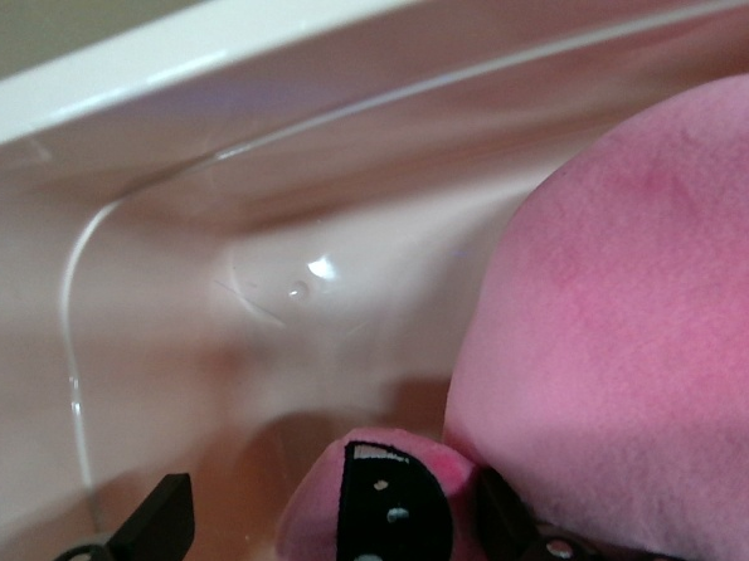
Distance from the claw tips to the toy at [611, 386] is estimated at 3.7in.
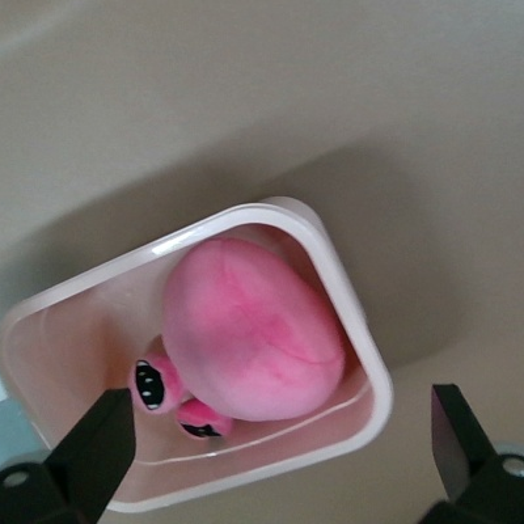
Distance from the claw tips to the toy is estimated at 10.3in.
